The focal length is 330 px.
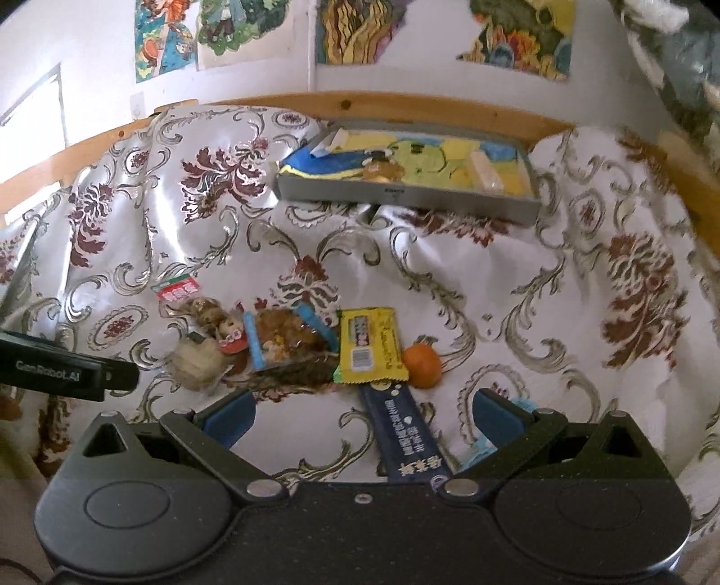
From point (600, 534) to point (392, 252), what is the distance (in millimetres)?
313

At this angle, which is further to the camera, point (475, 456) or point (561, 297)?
point (561, 297)

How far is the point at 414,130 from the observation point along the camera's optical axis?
0.562 metres

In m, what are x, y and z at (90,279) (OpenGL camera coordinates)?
(-0.336, 0.038, -0.312)

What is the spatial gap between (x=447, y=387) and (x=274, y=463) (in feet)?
0.495

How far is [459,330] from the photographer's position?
331 mm

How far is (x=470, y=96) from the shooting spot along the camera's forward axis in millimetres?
554

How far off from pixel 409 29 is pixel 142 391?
2.410 ft

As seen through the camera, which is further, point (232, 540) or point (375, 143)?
point (375, 143)

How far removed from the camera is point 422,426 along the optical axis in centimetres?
22.3

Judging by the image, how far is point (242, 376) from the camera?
289 millimetres

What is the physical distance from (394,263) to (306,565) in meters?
0.318

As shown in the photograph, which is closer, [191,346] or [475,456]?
[475,456]

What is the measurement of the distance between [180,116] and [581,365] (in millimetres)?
691

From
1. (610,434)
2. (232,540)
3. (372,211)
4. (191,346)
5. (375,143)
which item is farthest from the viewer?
(375,143)

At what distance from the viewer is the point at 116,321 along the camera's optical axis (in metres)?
0.307

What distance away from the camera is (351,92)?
0.546 metres

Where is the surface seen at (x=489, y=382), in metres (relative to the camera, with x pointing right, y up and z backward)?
(0.106, -0.061, -0.266)

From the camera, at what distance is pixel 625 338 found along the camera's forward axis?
240mm

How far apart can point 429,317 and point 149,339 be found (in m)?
0.288

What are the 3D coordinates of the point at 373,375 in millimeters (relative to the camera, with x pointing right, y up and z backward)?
(7, -50, -257)

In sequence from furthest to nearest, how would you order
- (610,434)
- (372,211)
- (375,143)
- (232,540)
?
(375,143) → (372,211) → (610,434) → (232,540)

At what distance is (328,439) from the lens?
22.9 cm
